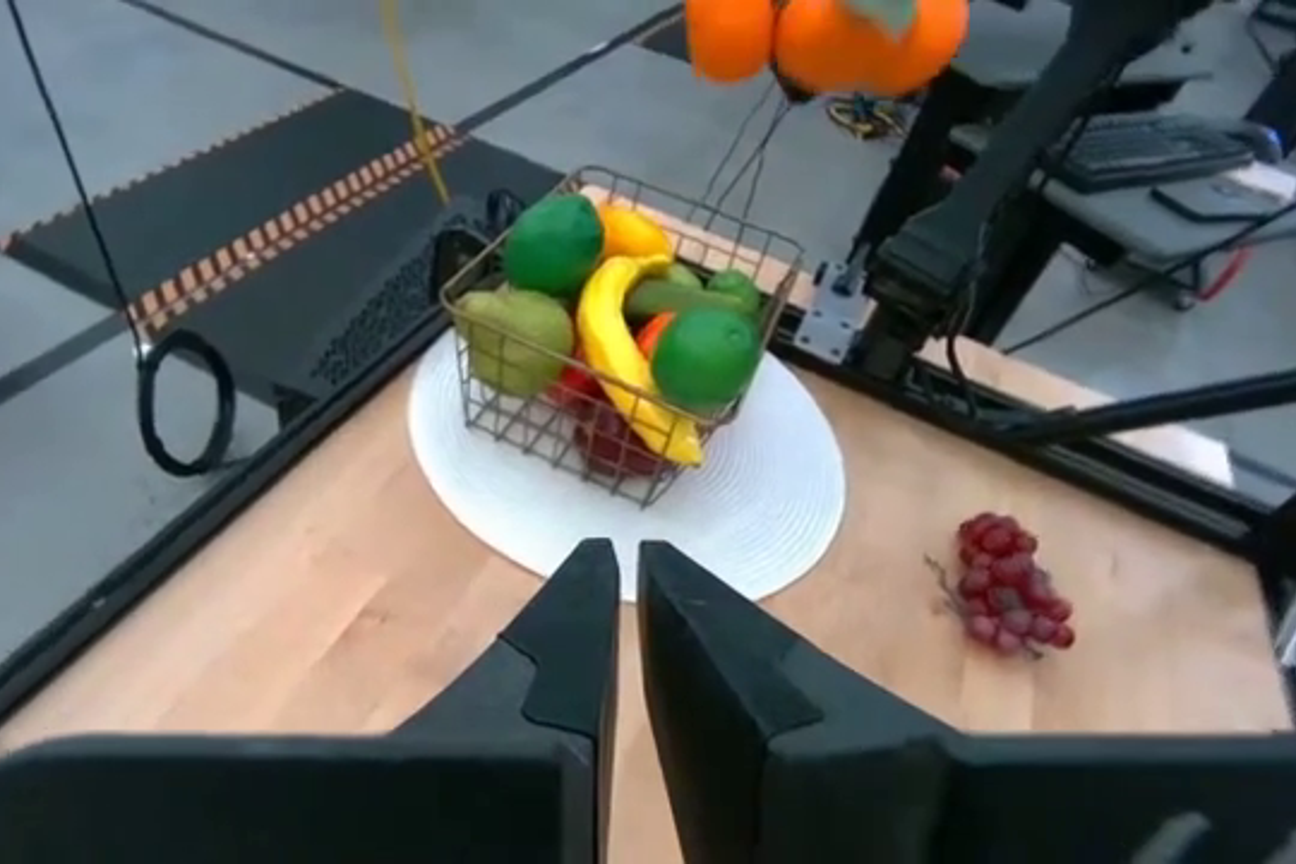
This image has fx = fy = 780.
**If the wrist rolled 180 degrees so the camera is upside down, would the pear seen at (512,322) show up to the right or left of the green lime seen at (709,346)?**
Right.

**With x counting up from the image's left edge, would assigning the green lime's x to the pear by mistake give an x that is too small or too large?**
Too large.

